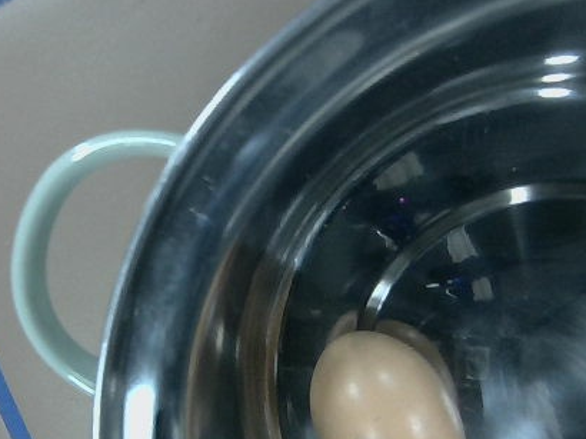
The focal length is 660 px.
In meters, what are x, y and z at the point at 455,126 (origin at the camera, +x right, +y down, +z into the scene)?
(0.047, -0.027, 0.197)

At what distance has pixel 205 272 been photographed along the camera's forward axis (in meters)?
0.168

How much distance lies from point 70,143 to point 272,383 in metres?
0.169

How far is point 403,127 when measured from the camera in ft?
0.617

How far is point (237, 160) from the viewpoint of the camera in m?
0.161

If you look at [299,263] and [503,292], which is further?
[503,292]

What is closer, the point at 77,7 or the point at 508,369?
the point at 508,369

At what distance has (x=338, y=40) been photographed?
0.156 metres

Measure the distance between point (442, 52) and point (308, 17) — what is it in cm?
3.6

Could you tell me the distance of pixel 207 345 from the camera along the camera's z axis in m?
0.176

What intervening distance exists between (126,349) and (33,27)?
21.6 centimetres

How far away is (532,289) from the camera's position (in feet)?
0.771

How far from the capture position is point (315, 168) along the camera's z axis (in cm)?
18.0

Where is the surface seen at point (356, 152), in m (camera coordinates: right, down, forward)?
(0.017, -0.019, 0.186)

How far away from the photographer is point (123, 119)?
0.305 m

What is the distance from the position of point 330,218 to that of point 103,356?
0.264ft

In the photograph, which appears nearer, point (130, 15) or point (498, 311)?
point (498, 311)

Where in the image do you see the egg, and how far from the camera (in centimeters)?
[386,425], 21.0 centimeters
